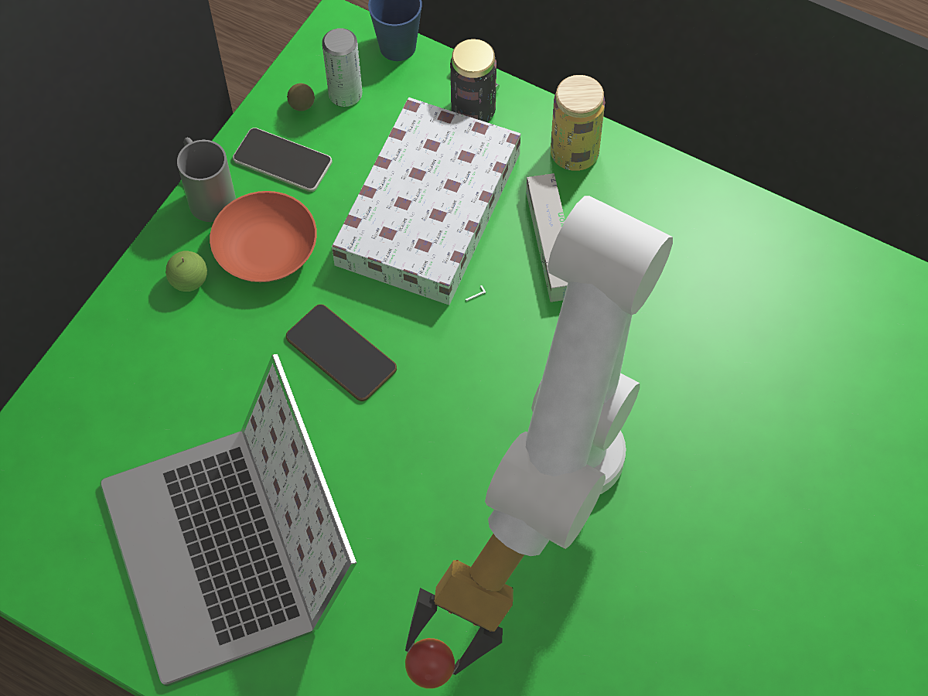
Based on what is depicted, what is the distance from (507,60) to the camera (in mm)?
2975

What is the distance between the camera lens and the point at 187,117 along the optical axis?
3041 millimetres

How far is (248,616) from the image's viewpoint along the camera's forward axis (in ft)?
7.073

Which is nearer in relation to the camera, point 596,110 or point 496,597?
point 496,597

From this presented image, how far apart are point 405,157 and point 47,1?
1.933 ft

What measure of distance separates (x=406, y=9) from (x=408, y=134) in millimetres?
241

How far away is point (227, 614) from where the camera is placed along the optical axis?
2.159 metres

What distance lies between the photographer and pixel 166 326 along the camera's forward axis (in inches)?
93.65

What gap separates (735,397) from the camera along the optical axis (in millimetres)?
2318

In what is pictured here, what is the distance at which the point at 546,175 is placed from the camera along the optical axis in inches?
96.45

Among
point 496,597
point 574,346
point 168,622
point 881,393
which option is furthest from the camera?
point 881,393

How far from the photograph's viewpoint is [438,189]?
7.946ft

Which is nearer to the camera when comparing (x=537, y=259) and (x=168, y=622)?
(x=168, y=622)

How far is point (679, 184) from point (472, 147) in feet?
1.051

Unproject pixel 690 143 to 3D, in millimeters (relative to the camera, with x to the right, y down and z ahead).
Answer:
(400, -361, 2888)

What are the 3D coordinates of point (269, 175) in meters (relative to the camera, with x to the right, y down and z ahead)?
(-0.297, -0.264, 2.496)

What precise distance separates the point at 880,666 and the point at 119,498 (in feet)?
3.413
